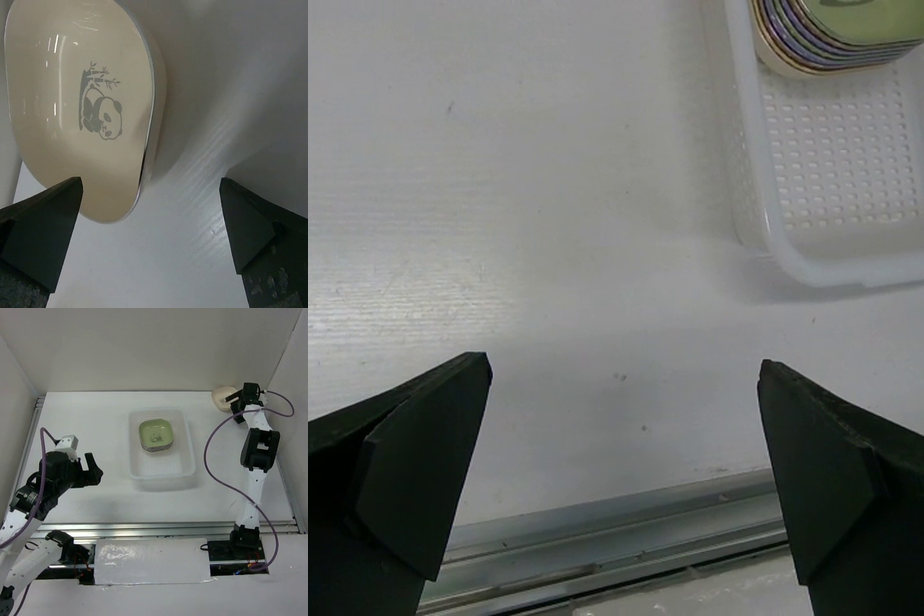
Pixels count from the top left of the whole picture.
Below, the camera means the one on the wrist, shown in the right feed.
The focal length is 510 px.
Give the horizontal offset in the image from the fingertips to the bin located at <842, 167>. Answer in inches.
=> right by 6.7 inches
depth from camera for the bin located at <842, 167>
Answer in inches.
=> ~16.1 inches
